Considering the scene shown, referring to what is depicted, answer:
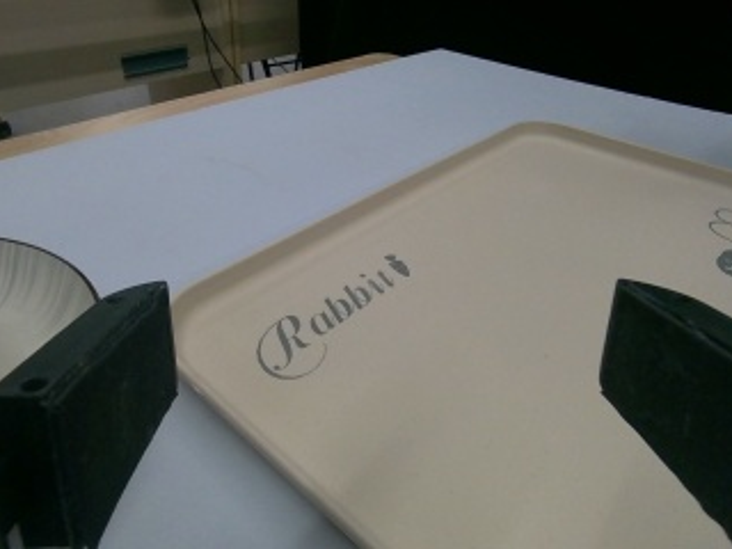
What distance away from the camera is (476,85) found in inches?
21.78

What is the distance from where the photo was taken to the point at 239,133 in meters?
0.399

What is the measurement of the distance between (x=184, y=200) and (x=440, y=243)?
0.529 feet

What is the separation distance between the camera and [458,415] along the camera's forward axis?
0.618 feet

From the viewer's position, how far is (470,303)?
243 millimetres

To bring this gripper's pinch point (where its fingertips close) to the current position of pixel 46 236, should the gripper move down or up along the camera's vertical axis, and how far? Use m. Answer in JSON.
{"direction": "up", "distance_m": 0.029}

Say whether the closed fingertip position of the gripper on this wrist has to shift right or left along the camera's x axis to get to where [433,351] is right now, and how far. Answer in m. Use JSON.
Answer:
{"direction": "right", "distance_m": 0.026}

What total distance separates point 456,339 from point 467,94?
37.4cm

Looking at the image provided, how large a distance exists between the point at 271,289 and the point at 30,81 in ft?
4.308

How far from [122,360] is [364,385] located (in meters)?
0.132

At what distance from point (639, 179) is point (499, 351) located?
0.772 feet

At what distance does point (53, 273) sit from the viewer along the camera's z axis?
0.641 ft

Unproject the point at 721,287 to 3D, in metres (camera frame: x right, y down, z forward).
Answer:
(0.185, 0.007, 0.269)

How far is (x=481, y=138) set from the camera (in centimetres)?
42.4

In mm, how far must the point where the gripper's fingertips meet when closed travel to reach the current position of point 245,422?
81

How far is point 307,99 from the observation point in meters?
0.476

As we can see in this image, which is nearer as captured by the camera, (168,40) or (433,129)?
(433,129)

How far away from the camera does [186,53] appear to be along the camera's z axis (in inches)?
57.53

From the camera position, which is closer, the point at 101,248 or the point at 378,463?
the point at 378,463

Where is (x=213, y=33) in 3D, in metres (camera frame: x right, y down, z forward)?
(-0.458, -0.727, 1.463)

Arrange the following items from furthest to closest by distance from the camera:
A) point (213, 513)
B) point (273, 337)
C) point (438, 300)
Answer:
point (438, 300), point (273, 337), point (213, 513)

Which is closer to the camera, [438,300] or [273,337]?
[273,337]

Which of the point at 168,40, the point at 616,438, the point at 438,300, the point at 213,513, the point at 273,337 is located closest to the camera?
the point at 213,513

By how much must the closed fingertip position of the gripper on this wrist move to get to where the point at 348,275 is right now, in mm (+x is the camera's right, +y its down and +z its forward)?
(-11, -7, 138)

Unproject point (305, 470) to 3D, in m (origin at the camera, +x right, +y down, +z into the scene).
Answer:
(-0.020, 0.065, 0.164)

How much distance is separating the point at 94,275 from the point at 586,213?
0.292m

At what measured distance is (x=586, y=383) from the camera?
0.680ft
